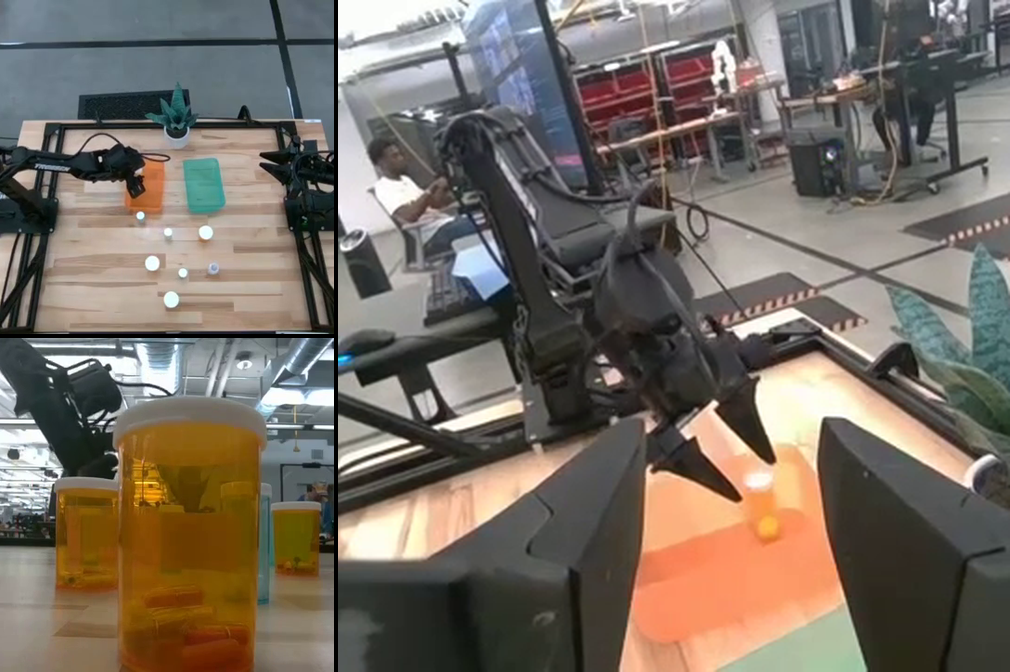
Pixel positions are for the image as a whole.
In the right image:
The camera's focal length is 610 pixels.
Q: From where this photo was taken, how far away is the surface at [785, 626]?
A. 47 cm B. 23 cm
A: A
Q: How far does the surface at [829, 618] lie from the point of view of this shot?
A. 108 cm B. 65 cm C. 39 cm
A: C
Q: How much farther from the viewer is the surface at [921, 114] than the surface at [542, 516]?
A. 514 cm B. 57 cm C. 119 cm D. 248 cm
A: A
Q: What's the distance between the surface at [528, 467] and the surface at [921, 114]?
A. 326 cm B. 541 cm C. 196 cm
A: B
